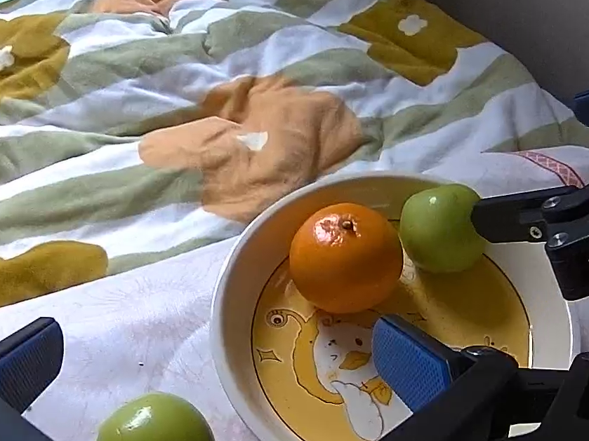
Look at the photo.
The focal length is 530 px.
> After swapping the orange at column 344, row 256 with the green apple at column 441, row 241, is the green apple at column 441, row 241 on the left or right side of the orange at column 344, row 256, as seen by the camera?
left
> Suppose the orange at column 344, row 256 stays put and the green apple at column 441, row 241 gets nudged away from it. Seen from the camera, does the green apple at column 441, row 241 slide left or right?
right
